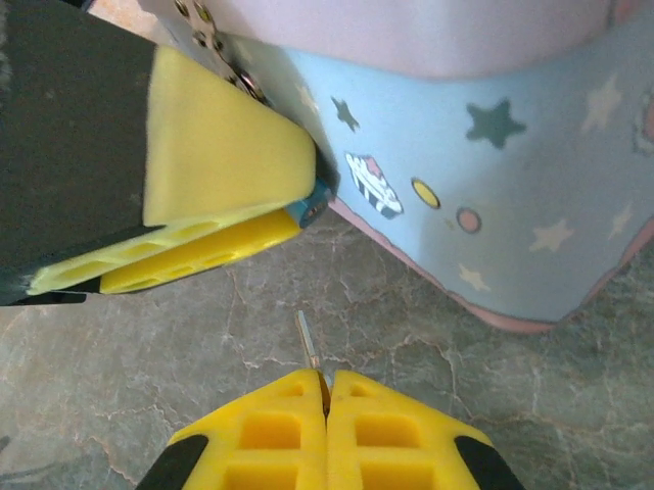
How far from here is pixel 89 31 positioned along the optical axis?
76mm

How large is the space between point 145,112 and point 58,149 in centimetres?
1.7

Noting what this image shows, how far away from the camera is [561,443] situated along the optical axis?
0.336ft

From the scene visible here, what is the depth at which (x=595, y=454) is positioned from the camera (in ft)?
0.320

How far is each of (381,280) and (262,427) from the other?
0.303 feet

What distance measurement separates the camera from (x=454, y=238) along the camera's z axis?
0.235ft

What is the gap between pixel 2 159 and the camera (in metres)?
0.070

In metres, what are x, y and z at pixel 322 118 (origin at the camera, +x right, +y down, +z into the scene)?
(-0.002, -0.025, 0.082)

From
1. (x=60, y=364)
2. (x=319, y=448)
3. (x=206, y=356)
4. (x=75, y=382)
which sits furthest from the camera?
(x=60, y=364)

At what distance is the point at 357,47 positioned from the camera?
0.056m

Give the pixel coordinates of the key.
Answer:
(305, 342)

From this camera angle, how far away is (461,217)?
0.066 metres

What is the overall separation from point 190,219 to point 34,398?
357mm

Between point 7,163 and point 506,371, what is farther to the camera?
point 506,371

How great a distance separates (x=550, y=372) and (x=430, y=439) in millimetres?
65

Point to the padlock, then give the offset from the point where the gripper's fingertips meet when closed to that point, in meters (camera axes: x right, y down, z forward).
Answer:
(316, 205), offset (-0.004, -0.044, 0.010)

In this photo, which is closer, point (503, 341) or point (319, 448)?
point (319, 448)

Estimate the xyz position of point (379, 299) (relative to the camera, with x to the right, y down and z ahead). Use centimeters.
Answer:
(1.9, 2.2, 15.5)

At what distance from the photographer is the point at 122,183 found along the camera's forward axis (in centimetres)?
7.2
